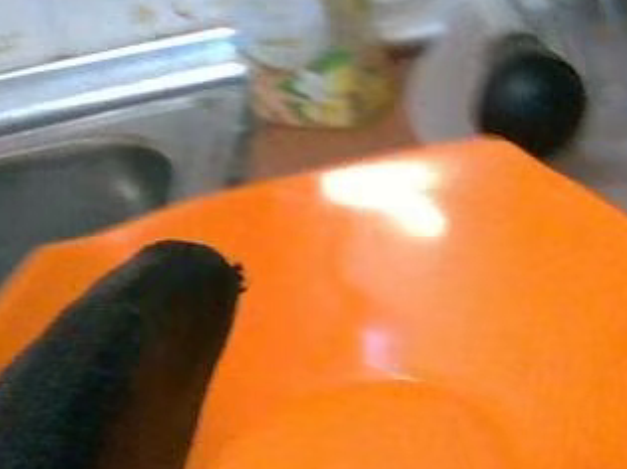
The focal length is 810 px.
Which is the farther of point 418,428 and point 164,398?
point 418,428

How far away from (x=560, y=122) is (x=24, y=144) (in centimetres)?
35.3

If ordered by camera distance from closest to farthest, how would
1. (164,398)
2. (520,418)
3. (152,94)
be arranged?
(164,398), (520,418), (152,94)

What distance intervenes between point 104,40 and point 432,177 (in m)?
0.38

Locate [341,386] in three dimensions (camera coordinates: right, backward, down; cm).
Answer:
(0.9, -25.2, 4.7)

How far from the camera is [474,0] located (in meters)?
0.48

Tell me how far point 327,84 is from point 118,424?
1.199 ft

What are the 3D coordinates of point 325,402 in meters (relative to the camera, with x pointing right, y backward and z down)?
(0.004, -0.251, 0.052)

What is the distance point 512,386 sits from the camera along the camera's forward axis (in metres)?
0.22

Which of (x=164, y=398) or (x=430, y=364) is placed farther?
(x=430, y=364)

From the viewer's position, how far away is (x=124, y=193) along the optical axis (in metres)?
0.49

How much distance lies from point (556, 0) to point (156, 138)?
0.24 m

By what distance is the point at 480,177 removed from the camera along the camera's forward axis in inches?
9.59

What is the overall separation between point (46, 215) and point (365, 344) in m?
0.33

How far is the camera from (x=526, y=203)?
232mm

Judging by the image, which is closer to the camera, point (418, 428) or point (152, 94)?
point (418, 428)

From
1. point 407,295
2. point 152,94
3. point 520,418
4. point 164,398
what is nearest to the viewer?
point 164,398

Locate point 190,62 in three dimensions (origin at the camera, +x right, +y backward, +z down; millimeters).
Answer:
(-80, -532, -113)

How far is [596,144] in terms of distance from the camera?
0.31m

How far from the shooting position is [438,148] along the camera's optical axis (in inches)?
10.07

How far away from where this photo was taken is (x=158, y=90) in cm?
52.7

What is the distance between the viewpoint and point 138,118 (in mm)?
504
